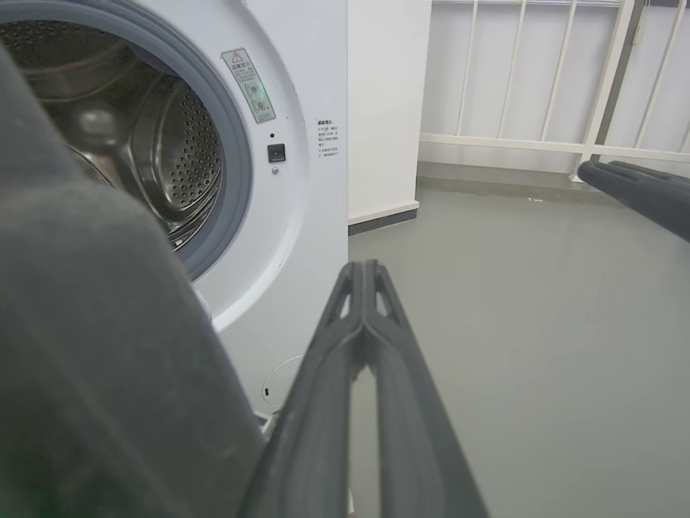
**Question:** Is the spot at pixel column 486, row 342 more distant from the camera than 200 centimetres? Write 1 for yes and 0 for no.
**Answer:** 0

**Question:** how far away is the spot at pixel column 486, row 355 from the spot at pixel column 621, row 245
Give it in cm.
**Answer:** 81.3 centimetres.

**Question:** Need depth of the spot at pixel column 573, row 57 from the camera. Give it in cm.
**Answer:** 127.5 centimetres.

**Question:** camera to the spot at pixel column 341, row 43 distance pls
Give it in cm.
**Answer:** 40.7 centimetres.

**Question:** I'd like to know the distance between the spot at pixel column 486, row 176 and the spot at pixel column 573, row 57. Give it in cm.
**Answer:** 60.9 centimetres.

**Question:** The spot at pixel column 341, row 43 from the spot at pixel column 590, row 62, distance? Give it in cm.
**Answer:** 138.1 centimetres.

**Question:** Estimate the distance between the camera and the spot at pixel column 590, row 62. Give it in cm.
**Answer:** 126.1 centimetres.

